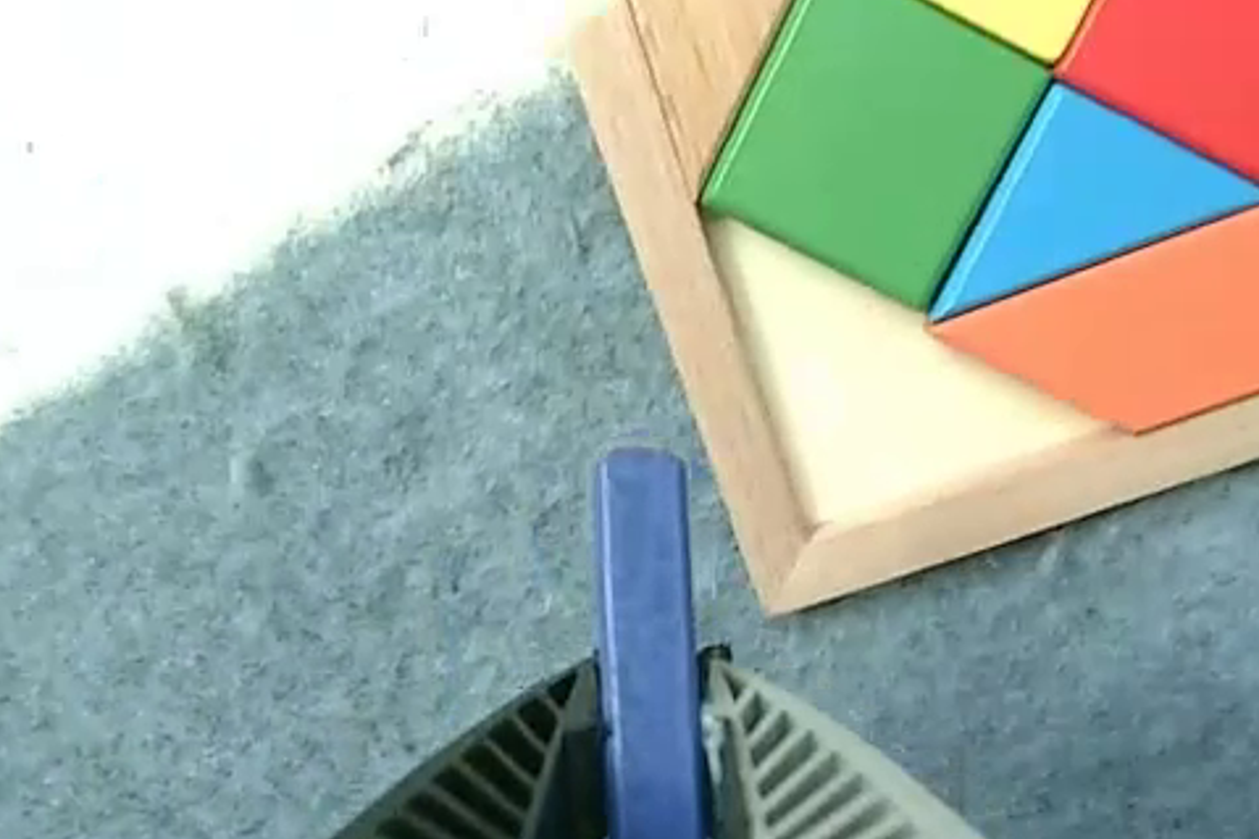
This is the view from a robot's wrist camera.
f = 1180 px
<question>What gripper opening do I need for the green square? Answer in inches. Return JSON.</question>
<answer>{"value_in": 1.4}</answer>
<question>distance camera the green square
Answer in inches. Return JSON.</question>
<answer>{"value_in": 6.3}</answer>
